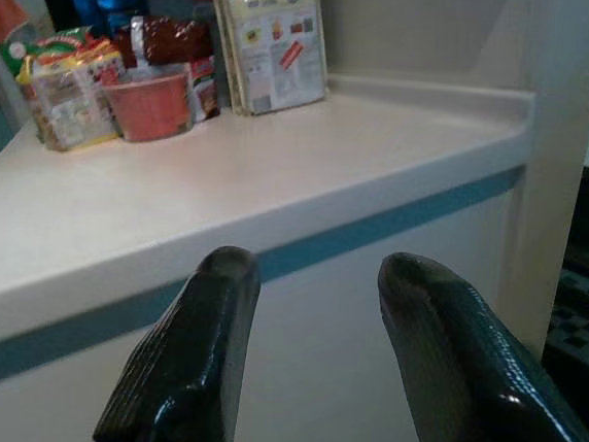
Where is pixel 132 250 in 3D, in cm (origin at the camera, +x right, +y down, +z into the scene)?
(-11.8, 2.2, 30.2)

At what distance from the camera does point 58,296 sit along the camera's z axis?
287 mm

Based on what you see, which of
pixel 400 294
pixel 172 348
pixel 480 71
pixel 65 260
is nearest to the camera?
pixel 172 348

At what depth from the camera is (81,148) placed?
64.4 centimetres

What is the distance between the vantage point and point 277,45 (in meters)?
0.645

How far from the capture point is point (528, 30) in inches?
15.77

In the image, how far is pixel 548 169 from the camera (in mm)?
468

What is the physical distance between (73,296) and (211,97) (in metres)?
0.501

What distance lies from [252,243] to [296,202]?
1.92 inches

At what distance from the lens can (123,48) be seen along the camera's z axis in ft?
2.208

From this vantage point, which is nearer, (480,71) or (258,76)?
(480,71)

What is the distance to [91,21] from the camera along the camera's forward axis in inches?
28.75

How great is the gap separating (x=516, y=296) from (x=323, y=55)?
0.457 m

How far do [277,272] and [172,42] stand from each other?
474 mm

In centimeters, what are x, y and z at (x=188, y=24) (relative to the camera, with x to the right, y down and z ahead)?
(-17.0, -31.6, 67.5)

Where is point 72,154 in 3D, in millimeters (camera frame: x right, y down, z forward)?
(-333, -100, 623)

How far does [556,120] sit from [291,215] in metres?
0.308

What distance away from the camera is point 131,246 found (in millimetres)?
307

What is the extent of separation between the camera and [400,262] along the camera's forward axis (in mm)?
95

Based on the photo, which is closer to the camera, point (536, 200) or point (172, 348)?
point (172, 348)

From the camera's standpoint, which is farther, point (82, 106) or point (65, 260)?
point (82, 106)

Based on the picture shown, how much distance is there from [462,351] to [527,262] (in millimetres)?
532

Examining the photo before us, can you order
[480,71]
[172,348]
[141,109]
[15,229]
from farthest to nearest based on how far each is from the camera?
[141,109] → [480,71] → [15,229] → [172,348]
